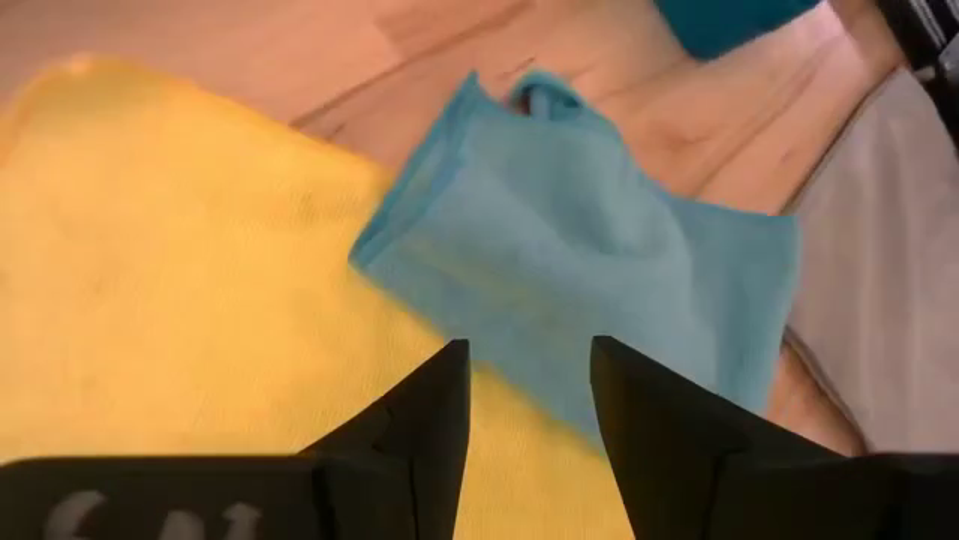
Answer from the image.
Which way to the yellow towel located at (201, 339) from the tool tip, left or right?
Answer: left
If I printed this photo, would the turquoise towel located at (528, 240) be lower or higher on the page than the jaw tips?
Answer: higher
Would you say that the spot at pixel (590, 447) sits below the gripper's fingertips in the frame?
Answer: yes
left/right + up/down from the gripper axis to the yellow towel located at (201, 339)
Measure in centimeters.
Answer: left 11.7 cm / down 3.0 cm
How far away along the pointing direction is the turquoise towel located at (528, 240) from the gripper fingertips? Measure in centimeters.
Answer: 9.8 cm
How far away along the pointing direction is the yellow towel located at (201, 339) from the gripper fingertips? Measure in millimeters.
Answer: 66 mm
